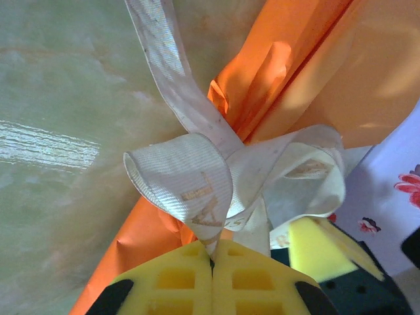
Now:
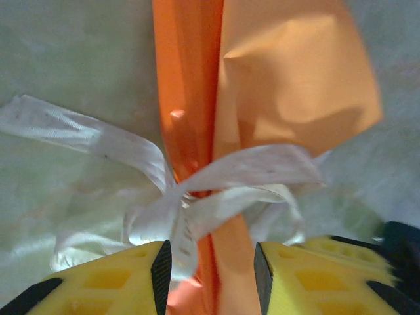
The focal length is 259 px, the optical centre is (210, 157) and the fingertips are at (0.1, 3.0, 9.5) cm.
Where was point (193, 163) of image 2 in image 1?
[248, 114]
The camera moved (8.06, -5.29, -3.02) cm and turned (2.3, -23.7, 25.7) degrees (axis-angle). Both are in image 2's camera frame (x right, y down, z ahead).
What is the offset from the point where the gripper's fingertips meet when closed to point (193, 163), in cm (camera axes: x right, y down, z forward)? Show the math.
Match in image 1: (248, 114)
Lens distortion: small
Without the rotation = (248, 114) rotated by (-2.3, 23.7, -25.7) degrees = (342, 79)
Shift in x = 342 − 193 = 149 px
Pixels from centre = 342 − 210 = 132 px
Depth = (focal length × move right − pixels from centre × move ahead) ÷ shift = (259 × 8.06 − 132 × (-3.02)) ÷ 149 = (2087.54 − (-398.64)) ÷ 149 = 2486.18 ÷ 149 = 16.7 cm
Right of the camera = (x − centre x) × depth ÷ focal length = (193 − 210) × 16.7 ÷ 259 = -1.1 cm
Down from the camera = (y − centre y) × depth ÷ focal length = (163 − 157) × 16.7 ÷ 259 = 0.4 cm
From the fingertips = (right, down, depth) − fingertips = (-1.1, 0.4, 16.7) − (0.1, 3.0, 9.5) = (-1.2, -2.6, 7.2) cm
Would closing now pinch that exact spot? no
